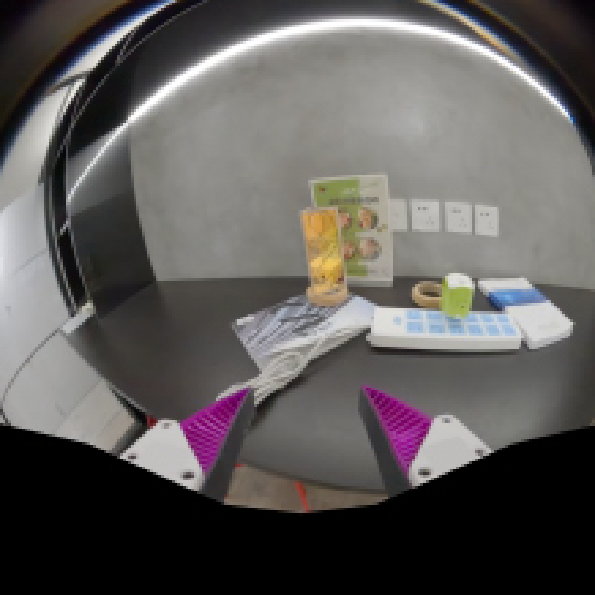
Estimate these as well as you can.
Q1. Give me the range from the camera to the dark tabletop at (159, 334). Answer in millimetres. Just the number.
A1. 586

Q2. Ranking the spot at pixel (137, 399) and the spot at pixel (222, 347) by distance from the camera, which comes out farther?
A2. spot at pixel (222, 347)

Q3. Check whether the spot at pixel (378, 489) lies at a greater depth than the spot at pixel (369, 337).
A3. No

Q4. Check the photo: how much farther is the spot at pixel (132, 236) than the spot at pixel (364, 337) (millimetres)? Just the number.
A4. 542

